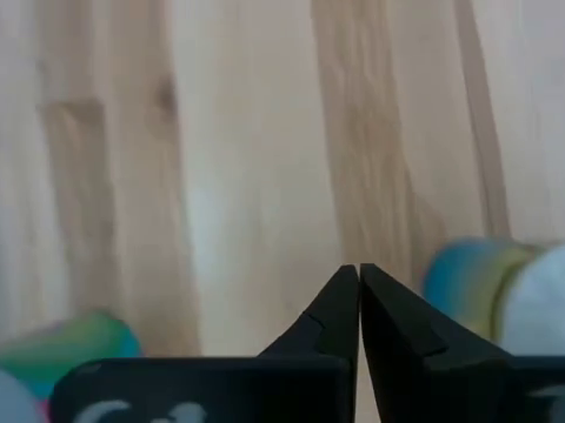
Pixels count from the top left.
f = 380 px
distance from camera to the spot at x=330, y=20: 24.2 centimetres
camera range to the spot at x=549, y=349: 12.7 centimetres
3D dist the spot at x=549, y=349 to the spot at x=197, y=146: 20.7 centimetres
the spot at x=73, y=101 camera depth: 24.8 centimetres
